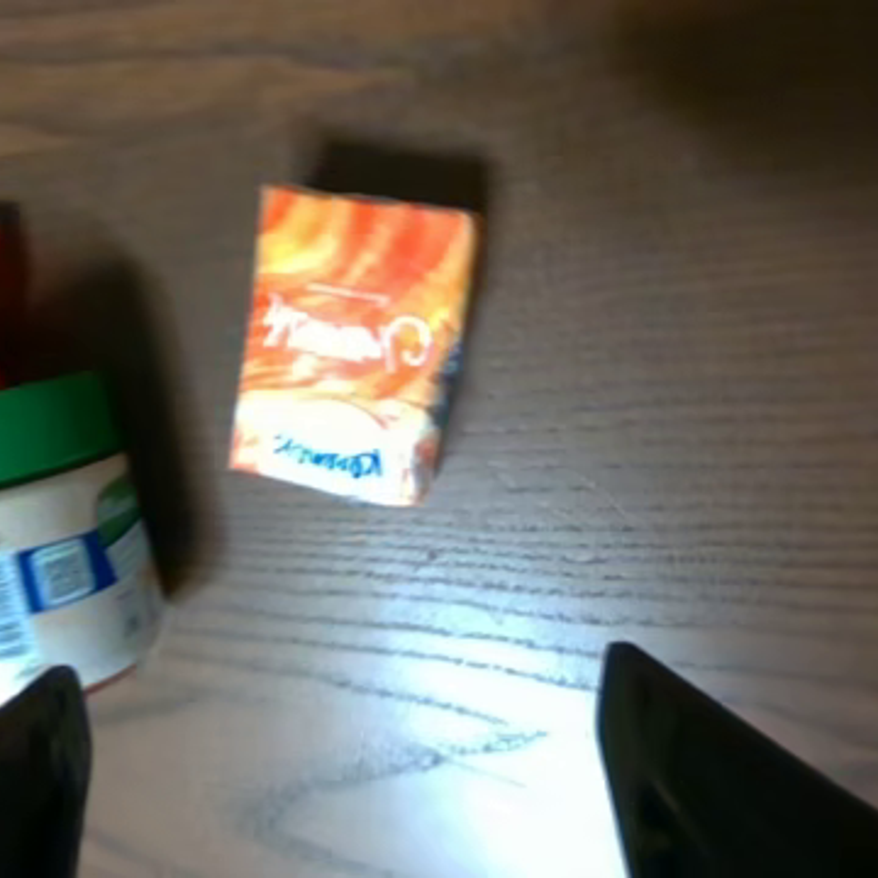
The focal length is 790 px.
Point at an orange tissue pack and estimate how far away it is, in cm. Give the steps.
Position in the image: (362, 257)
Endpoints: (330, 492), (372, 200)
Size in the image = sqrt((372 - 330)^2 + (492 - 200)^2) = 295 px
Actual size: about 7.1 cm
Depth = focal length * actual size / size in the image = 790 * 7.1 / 295 = 19.0 cm
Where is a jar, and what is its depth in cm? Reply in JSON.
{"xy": [15, 515], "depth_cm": 19.7}
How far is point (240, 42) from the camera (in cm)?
21.3
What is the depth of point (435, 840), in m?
0.242
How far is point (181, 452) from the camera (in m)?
0.245
